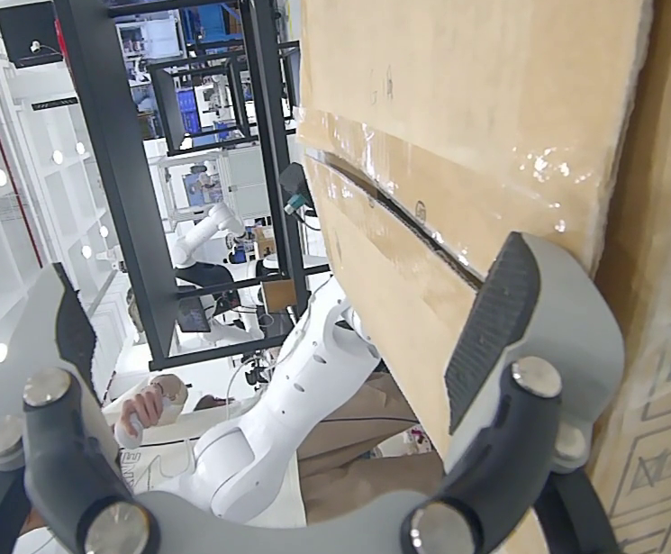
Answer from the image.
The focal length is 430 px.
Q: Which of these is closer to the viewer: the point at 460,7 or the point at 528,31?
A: The point at 528,31.
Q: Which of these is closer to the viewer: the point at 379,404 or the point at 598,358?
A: The point at 598,358.
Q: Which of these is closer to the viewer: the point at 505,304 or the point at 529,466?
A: The point at 529,466.
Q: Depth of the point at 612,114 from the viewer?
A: ~0.082 m.
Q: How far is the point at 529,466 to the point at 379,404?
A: ~0.977 m.
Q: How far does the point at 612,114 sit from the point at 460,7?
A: ~0.060 m.
